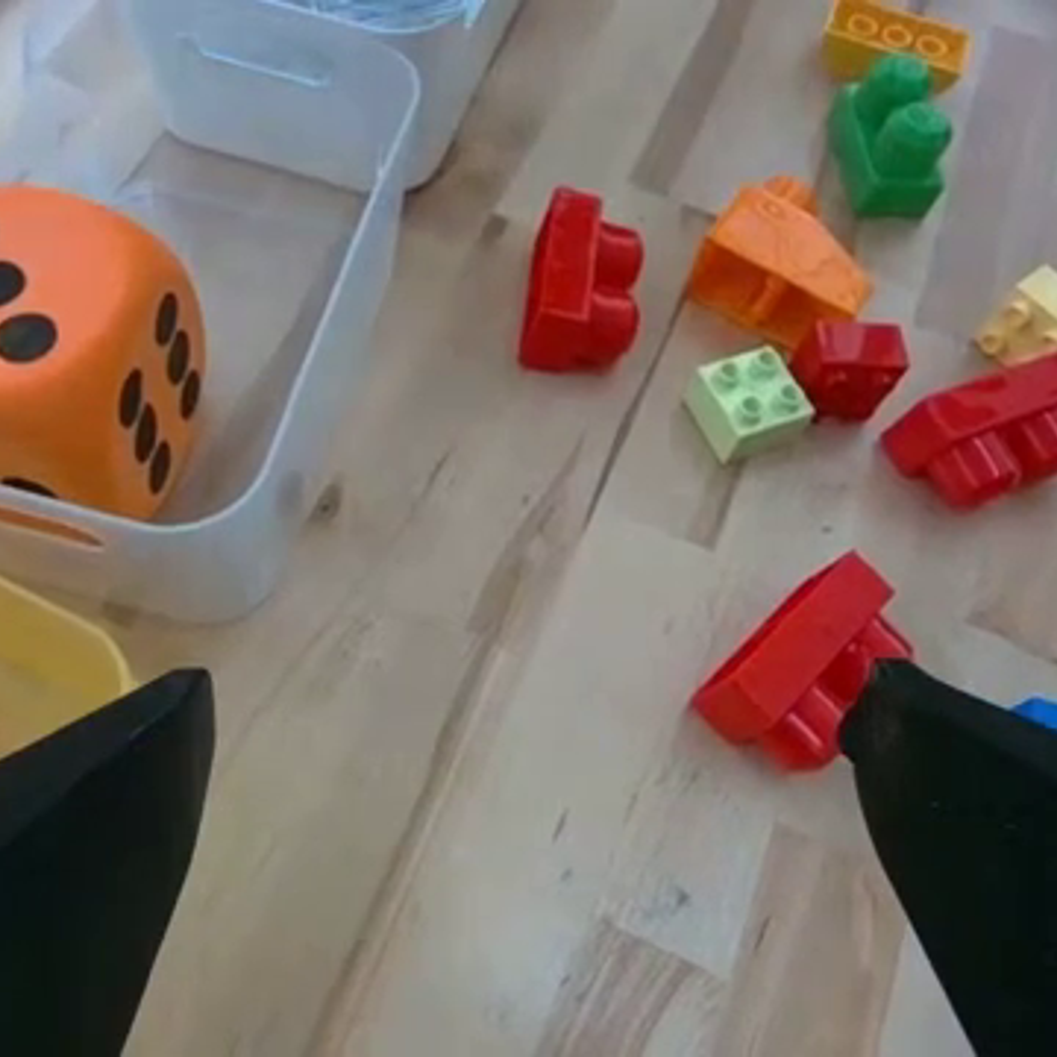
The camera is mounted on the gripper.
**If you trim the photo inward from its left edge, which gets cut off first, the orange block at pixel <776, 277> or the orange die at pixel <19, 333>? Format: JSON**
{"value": "the orange die"}

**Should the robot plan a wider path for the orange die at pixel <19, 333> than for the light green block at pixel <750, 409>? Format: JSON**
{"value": "yes"}

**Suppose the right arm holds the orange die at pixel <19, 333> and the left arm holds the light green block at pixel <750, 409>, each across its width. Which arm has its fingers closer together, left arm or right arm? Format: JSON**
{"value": "left arm"}

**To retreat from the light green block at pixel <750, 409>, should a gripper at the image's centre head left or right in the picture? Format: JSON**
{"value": "left"}

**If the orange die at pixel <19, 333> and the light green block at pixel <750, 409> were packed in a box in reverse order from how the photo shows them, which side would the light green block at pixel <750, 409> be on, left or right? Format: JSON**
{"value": "left"}

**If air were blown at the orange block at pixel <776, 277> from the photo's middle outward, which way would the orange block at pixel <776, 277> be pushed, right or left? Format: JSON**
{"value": "right"}

